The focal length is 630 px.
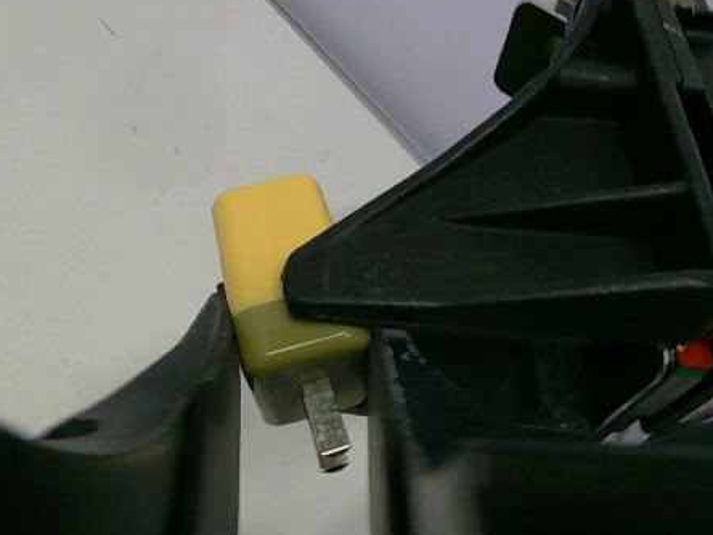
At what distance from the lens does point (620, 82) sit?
142 millimetres

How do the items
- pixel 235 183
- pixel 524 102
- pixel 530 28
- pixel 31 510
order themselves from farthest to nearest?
pixel 235 183 > pixel 530 28 > pixel 524 102 > pixel 31 510

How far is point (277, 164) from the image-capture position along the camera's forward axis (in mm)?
556

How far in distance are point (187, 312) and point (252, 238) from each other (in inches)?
11.52

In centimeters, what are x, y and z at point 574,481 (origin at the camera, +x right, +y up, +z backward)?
(1.1, -1.1, -3.3)

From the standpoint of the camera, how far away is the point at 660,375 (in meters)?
0.133

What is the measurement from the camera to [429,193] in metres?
0.132

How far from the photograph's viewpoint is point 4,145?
415 millimetres

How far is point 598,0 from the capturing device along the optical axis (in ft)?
0.501

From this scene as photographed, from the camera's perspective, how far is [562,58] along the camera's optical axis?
0.472 feet

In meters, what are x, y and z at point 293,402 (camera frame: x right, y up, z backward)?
(-0.010, -0.022, -0.103)

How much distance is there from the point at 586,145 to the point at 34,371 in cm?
30.5

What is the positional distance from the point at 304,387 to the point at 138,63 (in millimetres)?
510

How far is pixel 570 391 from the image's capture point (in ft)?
0.549

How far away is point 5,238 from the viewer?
14.63 inches

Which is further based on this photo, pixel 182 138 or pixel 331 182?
pixel 331 182

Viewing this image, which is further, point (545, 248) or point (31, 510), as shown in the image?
point (545, 248)

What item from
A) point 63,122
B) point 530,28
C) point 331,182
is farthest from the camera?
point 331,182

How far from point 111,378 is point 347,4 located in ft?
1.918

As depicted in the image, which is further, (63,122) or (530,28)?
(63,122)

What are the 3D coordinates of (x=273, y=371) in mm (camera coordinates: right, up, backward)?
(-13, -16, -99)

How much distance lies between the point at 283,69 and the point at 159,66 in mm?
150

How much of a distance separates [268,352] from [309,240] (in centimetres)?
2.8
